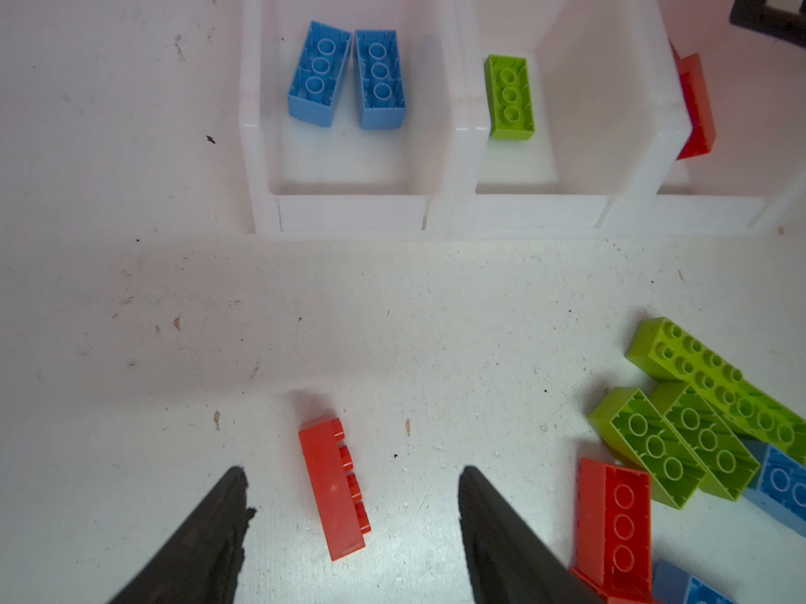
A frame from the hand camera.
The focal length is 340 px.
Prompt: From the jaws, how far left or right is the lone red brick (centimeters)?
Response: 0.9 left

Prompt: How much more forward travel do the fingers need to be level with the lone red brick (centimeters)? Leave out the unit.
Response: 6.0

